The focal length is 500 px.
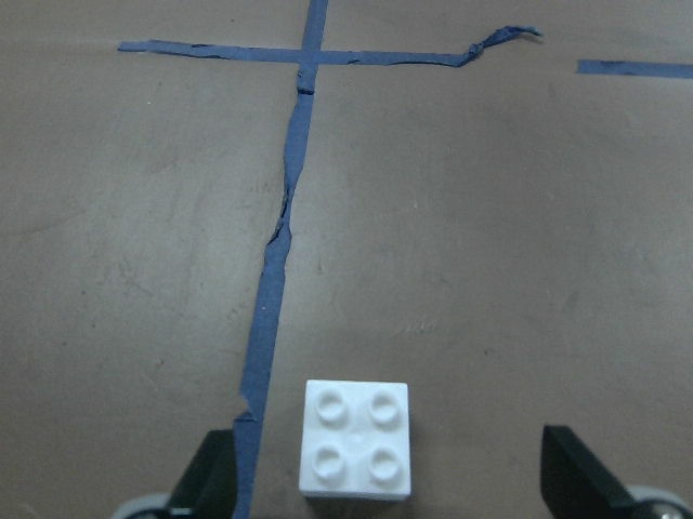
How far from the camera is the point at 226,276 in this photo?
198 millimetres

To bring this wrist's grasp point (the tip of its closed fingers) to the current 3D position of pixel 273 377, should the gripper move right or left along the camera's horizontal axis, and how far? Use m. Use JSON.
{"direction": "left", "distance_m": 0.039}

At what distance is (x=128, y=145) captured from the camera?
0.233 m

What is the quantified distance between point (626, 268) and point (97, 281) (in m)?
0.208

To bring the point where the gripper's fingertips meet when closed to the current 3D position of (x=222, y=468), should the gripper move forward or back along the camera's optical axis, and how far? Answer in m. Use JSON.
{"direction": "back", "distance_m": 0.028}

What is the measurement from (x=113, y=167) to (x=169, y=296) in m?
0.075

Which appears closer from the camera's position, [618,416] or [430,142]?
[618,416]

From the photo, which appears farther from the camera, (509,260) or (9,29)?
(9,29)

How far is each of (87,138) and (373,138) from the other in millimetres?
134

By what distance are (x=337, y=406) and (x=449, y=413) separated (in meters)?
0.043

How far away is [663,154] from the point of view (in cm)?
22.3

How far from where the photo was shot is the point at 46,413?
0.173m

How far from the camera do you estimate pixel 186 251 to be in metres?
0.204

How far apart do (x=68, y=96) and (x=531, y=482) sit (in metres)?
0.266

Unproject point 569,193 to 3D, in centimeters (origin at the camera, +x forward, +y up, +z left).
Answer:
(21.4, 2.7, -9.2)

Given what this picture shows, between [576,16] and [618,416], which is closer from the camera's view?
[618,416]

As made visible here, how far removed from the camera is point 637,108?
23.7 cm

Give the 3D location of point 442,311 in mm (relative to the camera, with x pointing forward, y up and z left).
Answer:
(188, -21, -34)

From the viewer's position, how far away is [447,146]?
228 millimetres

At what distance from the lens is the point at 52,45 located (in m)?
0.269

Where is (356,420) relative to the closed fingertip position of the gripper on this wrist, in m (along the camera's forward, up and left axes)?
(-0.011, 0.011, 0.010)

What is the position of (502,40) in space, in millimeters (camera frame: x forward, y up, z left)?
(261, 113, -78)

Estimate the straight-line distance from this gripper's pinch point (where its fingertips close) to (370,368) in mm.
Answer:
28

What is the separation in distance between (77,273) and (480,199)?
6.61 inches

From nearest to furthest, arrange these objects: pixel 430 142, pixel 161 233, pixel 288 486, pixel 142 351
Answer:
1. pixel 288 486
2. pixel 142 351
3. pixel 161 233
4. pixel 430 142

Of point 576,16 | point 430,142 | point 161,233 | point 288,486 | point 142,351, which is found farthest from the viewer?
point 576,16

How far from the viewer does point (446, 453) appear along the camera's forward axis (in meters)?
0.164
